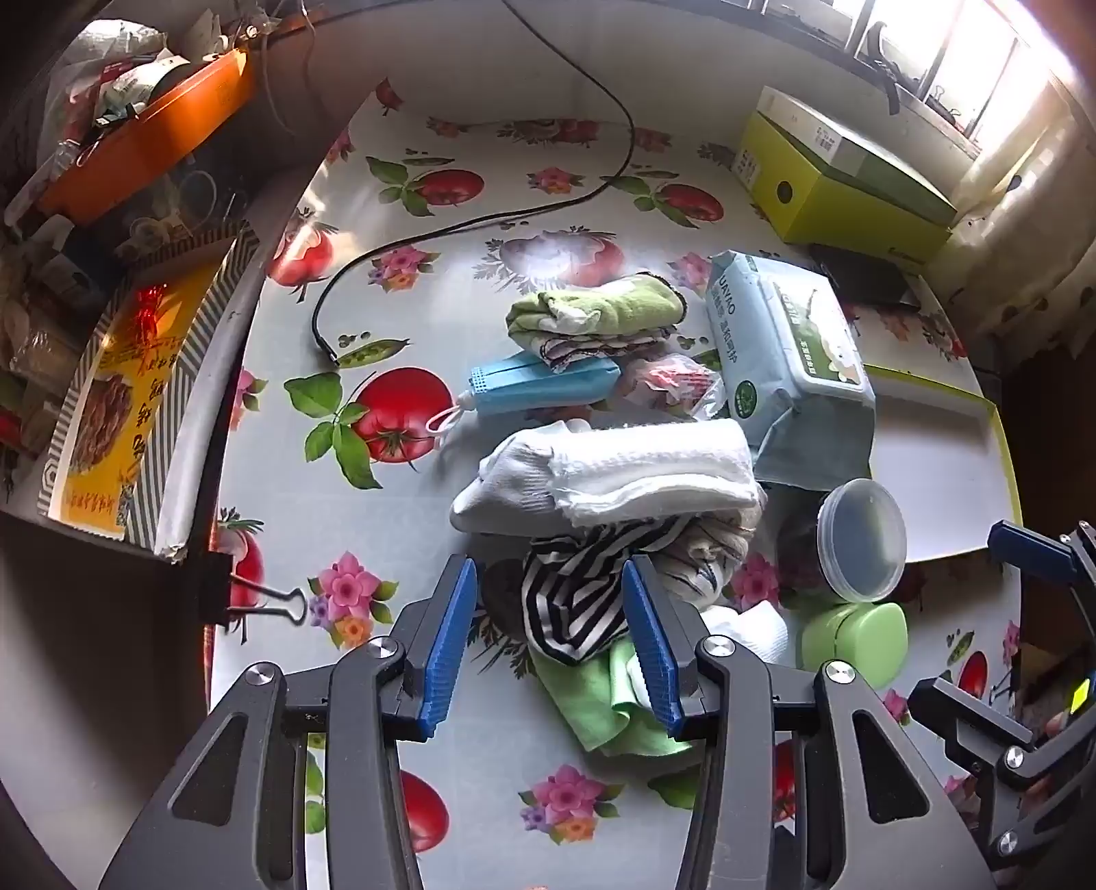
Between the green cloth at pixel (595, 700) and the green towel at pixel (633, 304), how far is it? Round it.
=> 22 cm
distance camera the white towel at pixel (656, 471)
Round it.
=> 19 cm
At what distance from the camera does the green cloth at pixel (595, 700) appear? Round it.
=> 19 cm
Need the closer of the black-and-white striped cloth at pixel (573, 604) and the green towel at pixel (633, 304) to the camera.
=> the black-and-white striped cloth
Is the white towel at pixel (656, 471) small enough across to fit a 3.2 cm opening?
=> no
